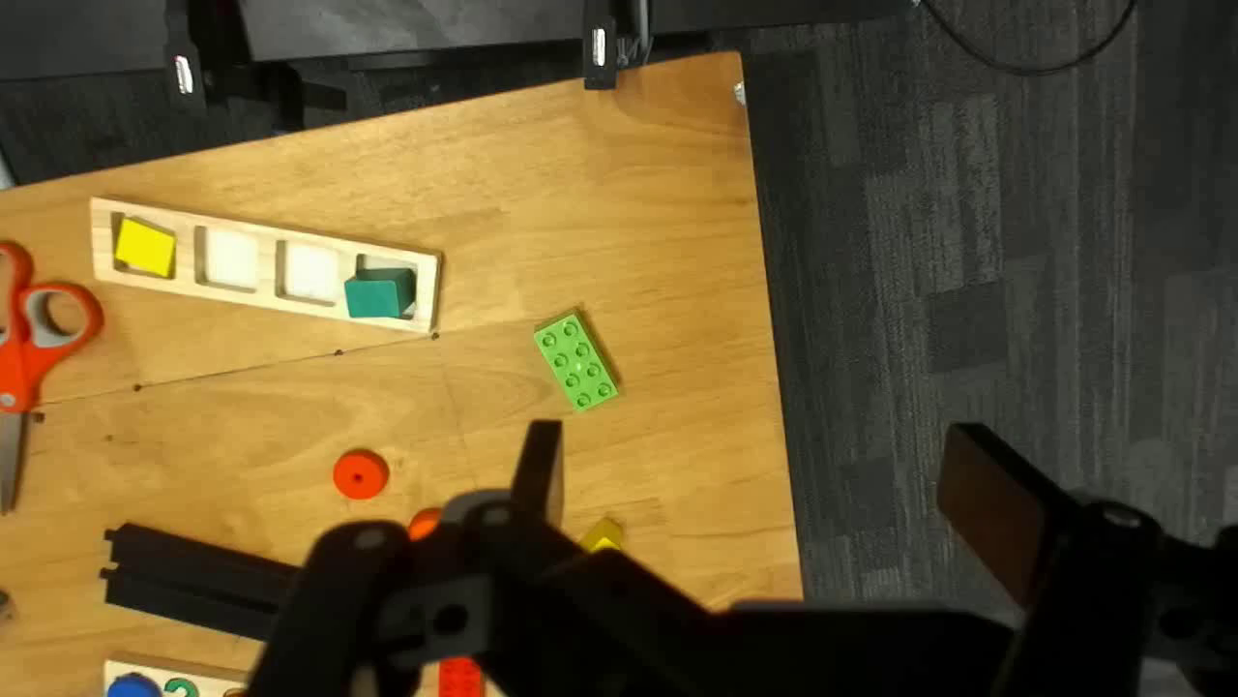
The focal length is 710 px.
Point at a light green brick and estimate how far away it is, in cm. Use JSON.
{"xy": [576, 360], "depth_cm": 47.5}
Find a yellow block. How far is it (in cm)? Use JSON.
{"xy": [145, 248], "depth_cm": 45.2}
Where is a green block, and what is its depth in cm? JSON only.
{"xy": [379, 292], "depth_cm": 43.9}
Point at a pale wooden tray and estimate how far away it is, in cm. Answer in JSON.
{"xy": [268, 262], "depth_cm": 46.3}
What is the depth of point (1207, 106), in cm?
120.0
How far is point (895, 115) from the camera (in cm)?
119.6
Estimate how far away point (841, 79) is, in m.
1.18
